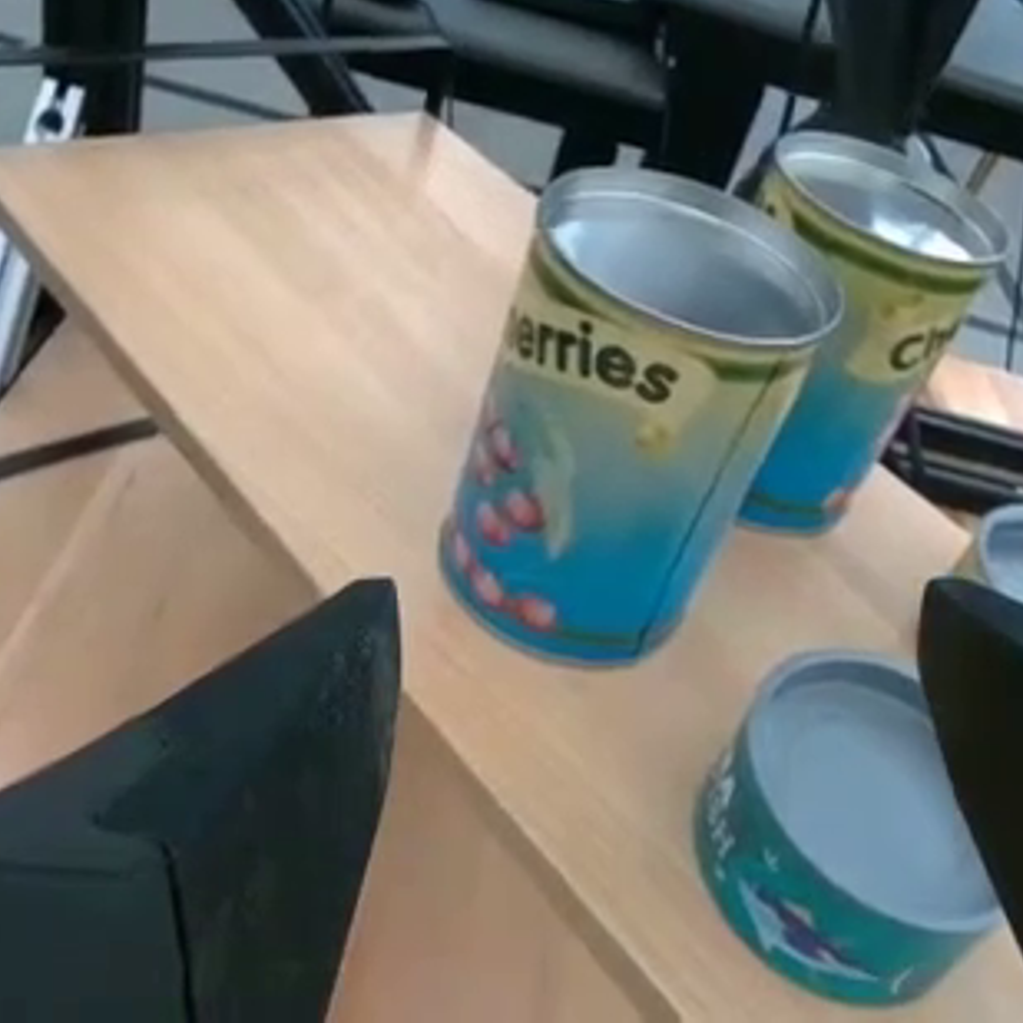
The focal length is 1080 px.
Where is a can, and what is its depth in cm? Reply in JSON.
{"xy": [673, 312], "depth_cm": 22.1}
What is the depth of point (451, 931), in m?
0.35
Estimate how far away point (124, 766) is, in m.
0.07
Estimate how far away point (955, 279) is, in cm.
26.7
